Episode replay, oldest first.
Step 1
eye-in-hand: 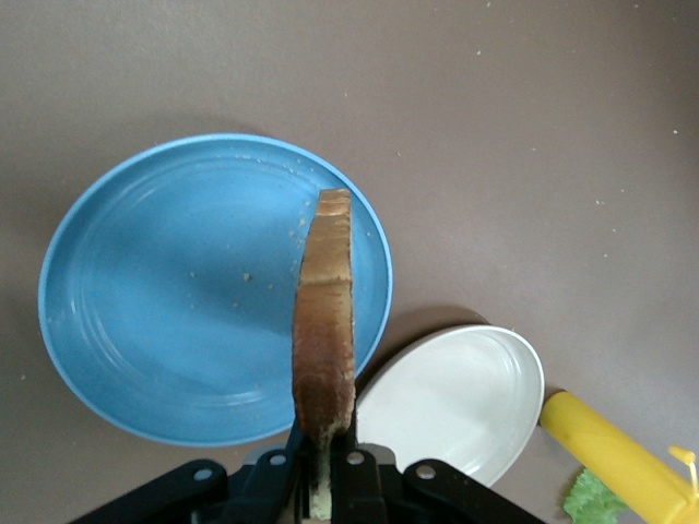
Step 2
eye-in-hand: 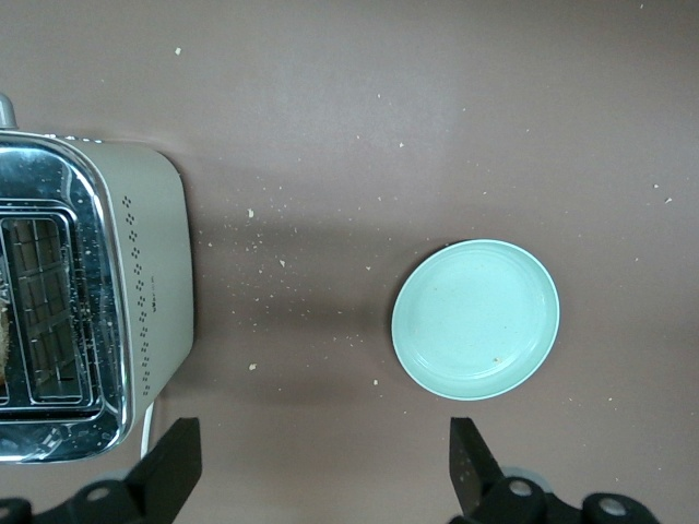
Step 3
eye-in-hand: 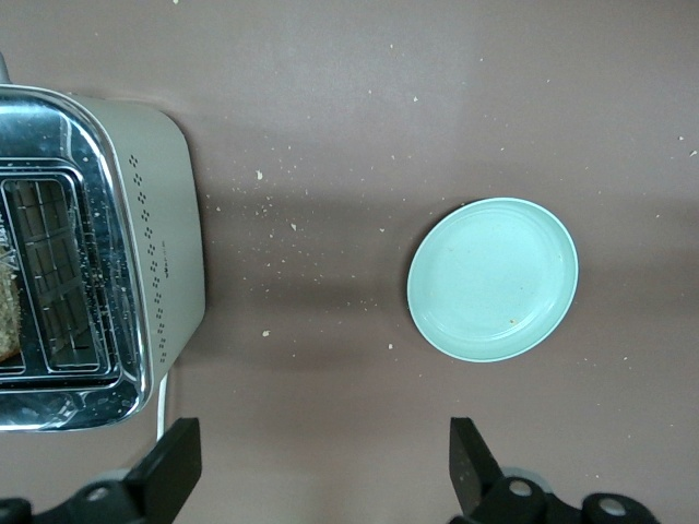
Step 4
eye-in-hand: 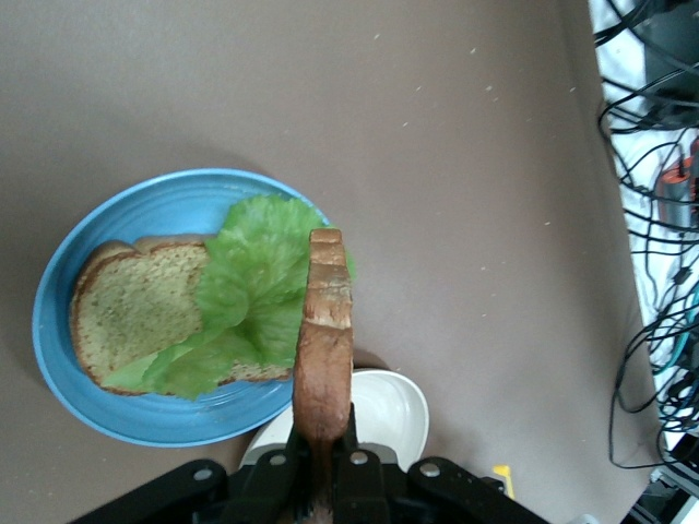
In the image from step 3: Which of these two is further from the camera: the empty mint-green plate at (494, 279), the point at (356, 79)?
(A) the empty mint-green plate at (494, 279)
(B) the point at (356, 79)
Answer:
A
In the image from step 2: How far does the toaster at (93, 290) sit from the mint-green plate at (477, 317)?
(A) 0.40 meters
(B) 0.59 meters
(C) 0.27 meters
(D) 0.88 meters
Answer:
A
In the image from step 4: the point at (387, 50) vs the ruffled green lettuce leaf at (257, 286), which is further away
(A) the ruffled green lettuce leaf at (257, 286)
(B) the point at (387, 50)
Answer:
B
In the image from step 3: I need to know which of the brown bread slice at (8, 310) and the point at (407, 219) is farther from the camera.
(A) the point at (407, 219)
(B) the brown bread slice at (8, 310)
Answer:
A
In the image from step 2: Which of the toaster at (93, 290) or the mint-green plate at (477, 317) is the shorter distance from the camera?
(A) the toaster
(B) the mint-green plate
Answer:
A
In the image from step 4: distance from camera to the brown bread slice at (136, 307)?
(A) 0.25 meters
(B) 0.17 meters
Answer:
A
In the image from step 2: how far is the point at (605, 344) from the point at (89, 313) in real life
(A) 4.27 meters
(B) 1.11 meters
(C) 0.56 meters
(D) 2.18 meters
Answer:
C
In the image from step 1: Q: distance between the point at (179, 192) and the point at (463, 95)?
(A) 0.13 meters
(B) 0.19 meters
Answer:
B
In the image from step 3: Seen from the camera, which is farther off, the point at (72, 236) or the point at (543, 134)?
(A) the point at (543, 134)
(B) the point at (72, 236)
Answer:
A
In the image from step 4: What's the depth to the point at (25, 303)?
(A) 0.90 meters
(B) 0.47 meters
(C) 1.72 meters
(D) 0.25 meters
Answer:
D
